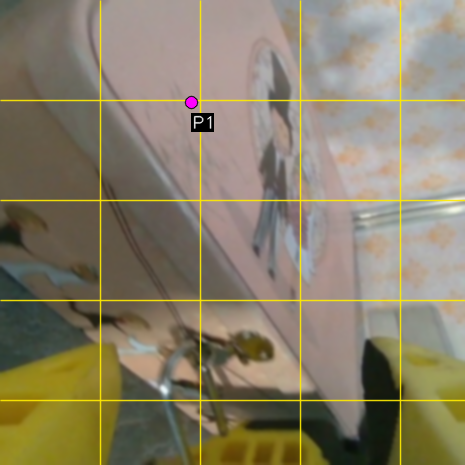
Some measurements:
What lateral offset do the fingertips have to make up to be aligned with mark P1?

1.6 centimeters left

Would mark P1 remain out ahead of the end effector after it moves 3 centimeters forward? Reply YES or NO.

YES

